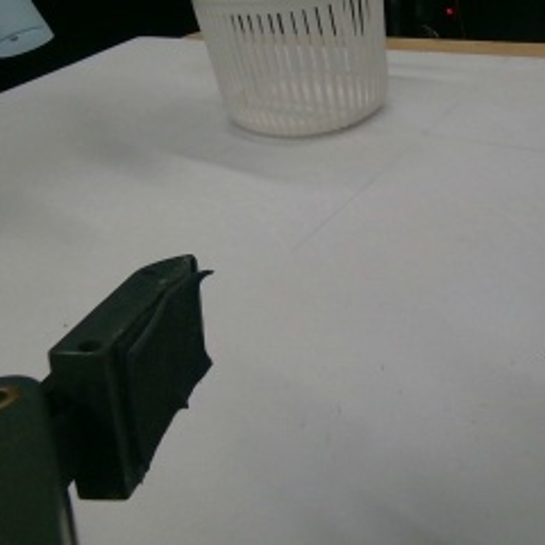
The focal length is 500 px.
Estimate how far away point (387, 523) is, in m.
0.14
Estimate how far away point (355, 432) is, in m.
0.16
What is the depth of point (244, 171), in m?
0.31
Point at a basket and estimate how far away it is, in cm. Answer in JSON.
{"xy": [296, 51], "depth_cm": 29.2}
